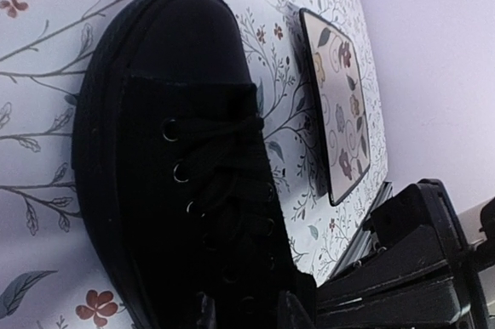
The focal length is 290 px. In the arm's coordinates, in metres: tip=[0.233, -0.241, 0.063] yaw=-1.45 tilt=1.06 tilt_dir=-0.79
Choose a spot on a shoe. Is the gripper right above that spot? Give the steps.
Shoe: pixel (181, 209)
Going straight down, the gripper lands at: (199, 292)
Gap right in the picture ≈ -0.008 m
Gap up in the picture ≈ 0.034 m
Picture right, in the arm's axes = (cos(yaw), sin(yaw)) = (cos(-1.45), sin(-1.45)) = (0.121, -0.993)
Picture up, in the arm's axes = (-sin(yaw), cos(yaw)) = (0.993, 0.121)
Move = gap right · picture right + gap up · picture up = -0.008 · (0.121, -0.993) + 0.034 · (0.993, 0.121) = (0.033, 0.012) m
Target = tip + move = (0.233, -0.241) + (0.033, 0.012) = (0.266, -0.229) m
Distance to move = √(0.033² + 0.012²) = 0.035 m
Lined up (within 0.02 m)? 0.035 ≥ 0.02, so no
